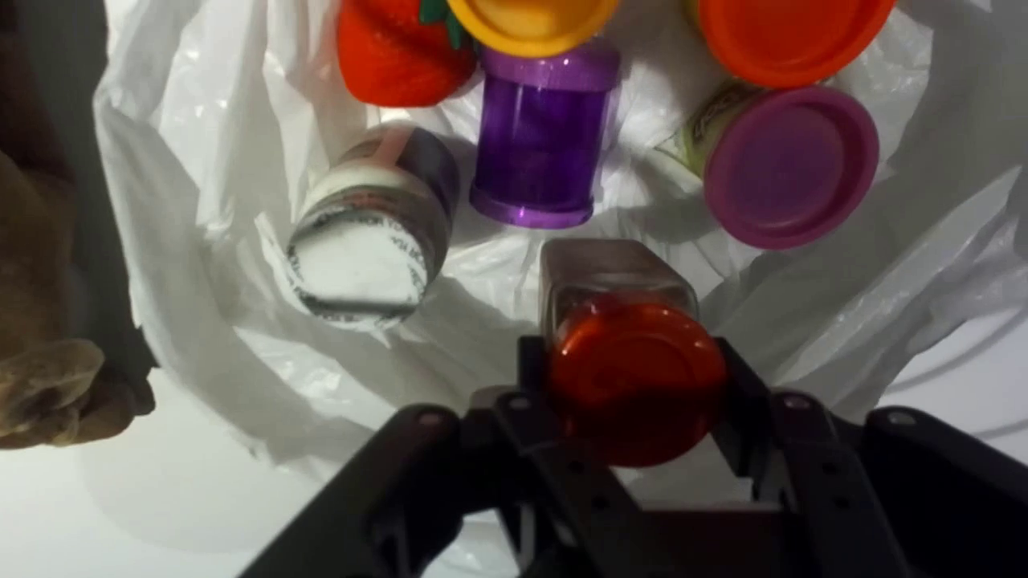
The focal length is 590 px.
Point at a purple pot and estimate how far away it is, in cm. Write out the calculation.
Pixel: (540, 148)
Edges: (481, 128), (605, 136)
Size in the image = sqrt((605 - 481)^2 + (136 - 128)^2) = 124 px
Physical size: about 4.2 cm
Distance = focal length * physical size / size in the image = 590 * 4.2 / 124 = 20.0 cm
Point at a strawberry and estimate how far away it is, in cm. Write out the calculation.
Pixel: (397, 56)
Edges: (337, 53), (474, 53)
Size in the image = 474 - 337 = 137 px
Physical size: about 4.2 cm
Distance = focal length * physical size / size in the image = 590 * 4.2 / 137 = 18.1 cm
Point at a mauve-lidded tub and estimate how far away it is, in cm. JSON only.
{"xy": [790, 165], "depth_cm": 18.1}
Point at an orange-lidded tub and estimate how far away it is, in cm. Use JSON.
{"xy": [790, 37], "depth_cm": 16.2}
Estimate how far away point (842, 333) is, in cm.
19.3
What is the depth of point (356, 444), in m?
0.182
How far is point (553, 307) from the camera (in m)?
0.167
